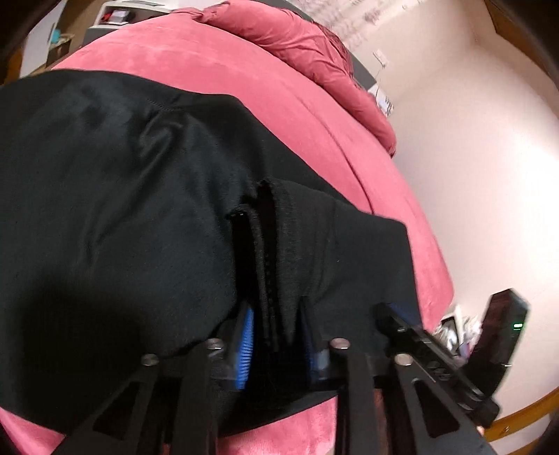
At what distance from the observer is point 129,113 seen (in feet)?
0.368

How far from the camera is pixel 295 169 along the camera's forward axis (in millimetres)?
181

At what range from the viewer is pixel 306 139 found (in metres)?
0.312

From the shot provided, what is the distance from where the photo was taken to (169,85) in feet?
0.579

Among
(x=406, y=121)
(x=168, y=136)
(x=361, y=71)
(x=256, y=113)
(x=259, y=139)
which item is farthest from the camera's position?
(x=406, y=121)

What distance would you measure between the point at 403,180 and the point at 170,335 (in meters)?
1.266

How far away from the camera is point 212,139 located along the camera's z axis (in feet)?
0.479

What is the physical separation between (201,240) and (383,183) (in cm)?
58.9

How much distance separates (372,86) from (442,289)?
206.4 cm

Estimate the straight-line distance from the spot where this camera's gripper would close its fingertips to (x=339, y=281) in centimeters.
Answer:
5.9

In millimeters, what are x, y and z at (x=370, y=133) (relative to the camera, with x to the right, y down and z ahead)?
(619, -717, 1178)

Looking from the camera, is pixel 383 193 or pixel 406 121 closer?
pixel 383 193

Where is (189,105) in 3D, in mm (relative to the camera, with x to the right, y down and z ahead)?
(-73, -117, 145)

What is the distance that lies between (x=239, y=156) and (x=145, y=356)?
0.475ft

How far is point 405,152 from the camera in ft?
5.987

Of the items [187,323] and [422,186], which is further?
[422,186]

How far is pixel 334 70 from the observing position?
874 mm

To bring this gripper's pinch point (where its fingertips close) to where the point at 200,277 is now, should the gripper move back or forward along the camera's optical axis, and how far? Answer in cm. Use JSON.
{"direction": "back", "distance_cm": 2.4}

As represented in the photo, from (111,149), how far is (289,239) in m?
0.128

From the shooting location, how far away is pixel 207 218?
12.3 cm

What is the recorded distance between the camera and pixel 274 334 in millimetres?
103

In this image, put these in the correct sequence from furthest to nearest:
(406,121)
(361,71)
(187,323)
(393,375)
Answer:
(406,121) → (361,71) → (187,323) → (393,375)

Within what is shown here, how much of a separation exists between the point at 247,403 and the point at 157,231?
0.102 m

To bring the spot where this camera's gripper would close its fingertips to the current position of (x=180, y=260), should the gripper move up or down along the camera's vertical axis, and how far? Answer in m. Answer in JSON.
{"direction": "up", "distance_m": 0.026}

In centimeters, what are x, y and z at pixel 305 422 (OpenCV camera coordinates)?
(2.1, 12.5, 11.2)

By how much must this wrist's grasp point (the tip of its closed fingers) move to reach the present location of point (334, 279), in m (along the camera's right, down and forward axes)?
(0.044, -0.008, 0.028)
